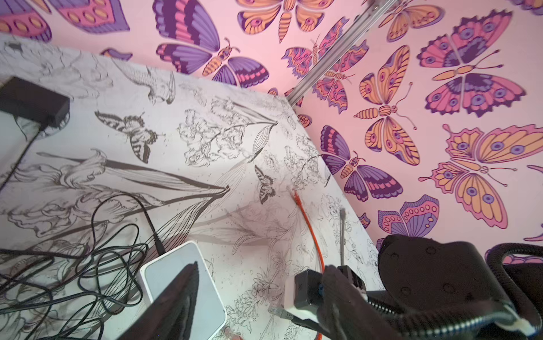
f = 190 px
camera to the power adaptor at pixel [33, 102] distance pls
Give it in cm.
Around 19.9 cm
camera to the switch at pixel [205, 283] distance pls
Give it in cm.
Around 23.9 cm
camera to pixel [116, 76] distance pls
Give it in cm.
Around 31.3 cm
